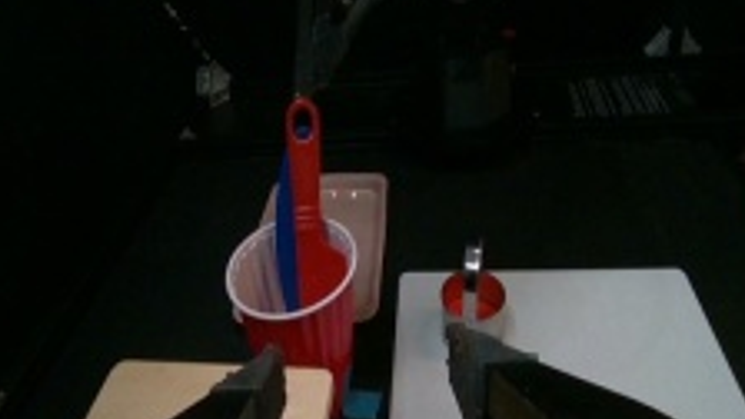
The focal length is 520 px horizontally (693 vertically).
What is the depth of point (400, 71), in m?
0.815
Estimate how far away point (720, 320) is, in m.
0.439
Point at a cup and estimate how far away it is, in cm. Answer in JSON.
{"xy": [320, 334], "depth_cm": 36.3}
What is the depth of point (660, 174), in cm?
57.6
